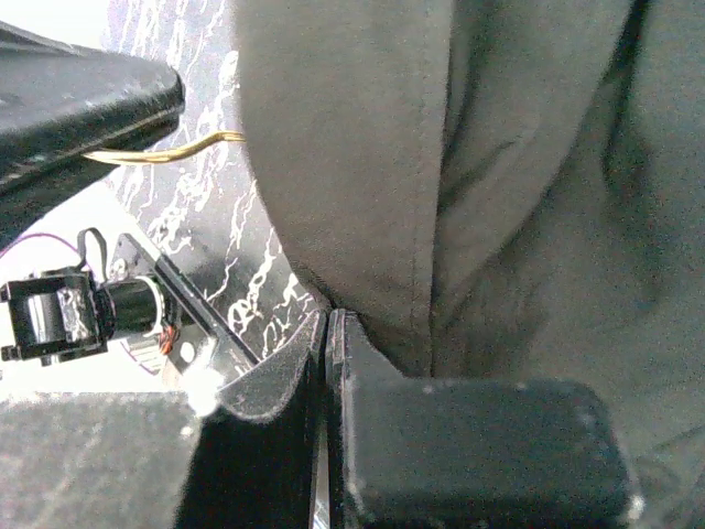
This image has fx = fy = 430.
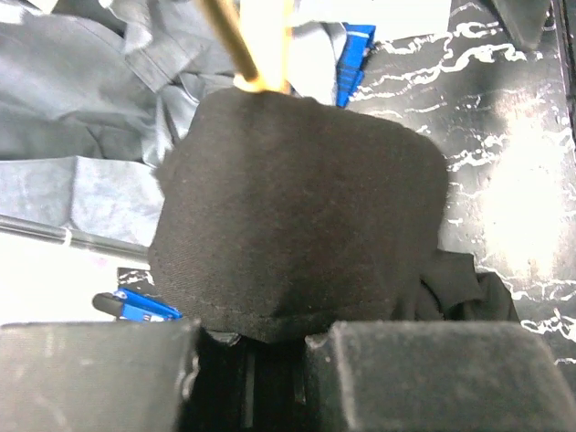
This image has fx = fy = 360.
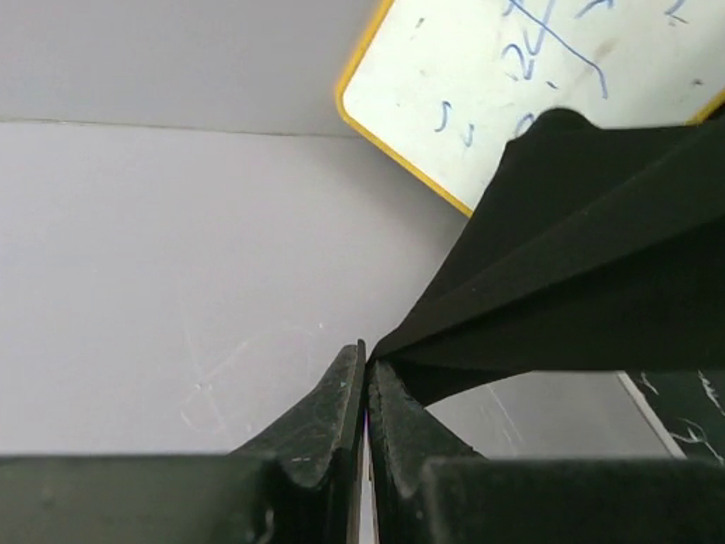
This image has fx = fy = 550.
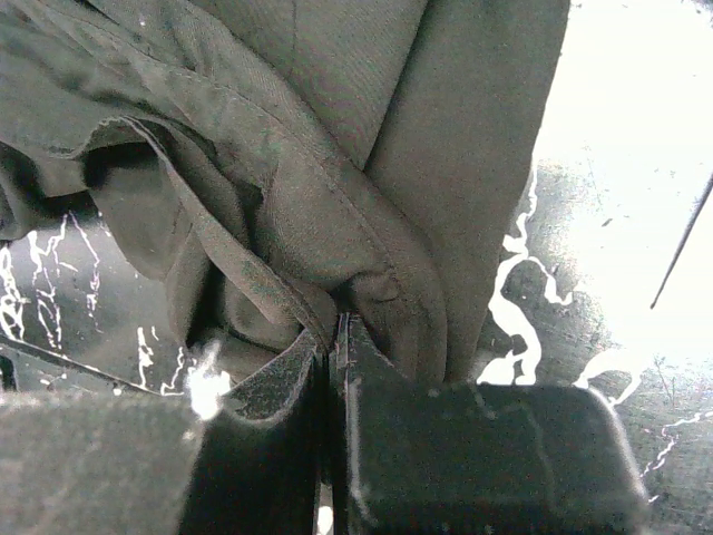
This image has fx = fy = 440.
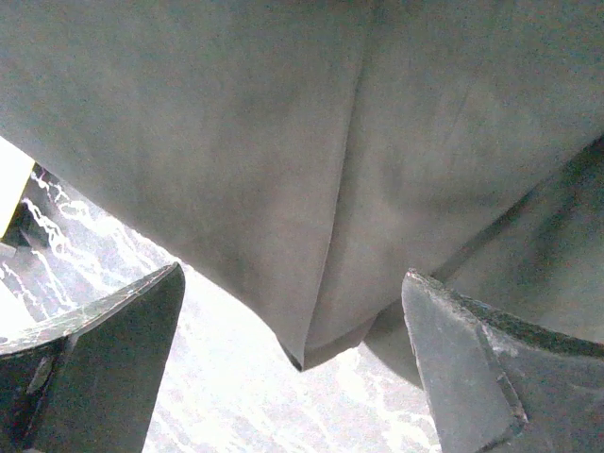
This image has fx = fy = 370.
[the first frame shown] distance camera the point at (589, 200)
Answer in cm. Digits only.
22.8
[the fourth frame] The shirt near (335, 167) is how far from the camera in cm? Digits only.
16.5
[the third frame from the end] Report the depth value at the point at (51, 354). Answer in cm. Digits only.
26.0
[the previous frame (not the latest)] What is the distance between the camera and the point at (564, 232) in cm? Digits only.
17.1
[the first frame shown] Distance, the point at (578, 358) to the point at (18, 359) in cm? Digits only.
39.6
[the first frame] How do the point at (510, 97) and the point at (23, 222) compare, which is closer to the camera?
point at (23, 222)
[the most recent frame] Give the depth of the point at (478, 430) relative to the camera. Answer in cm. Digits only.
8.5
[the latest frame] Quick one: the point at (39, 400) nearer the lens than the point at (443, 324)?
Yes.
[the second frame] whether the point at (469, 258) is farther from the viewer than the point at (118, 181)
No.
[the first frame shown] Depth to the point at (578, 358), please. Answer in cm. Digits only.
23.2
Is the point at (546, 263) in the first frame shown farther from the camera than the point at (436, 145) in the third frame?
No.
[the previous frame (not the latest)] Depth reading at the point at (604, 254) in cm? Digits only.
16.7
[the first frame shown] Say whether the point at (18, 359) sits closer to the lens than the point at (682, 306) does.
No.
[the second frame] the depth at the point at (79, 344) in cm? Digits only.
3.2
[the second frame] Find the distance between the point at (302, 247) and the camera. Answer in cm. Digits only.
8.4
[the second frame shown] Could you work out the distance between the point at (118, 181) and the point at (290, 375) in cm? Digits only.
47.7
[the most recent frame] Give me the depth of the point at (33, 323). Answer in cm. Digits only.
43.3
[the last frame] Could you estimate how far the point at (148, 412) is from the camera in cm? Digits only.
11.5
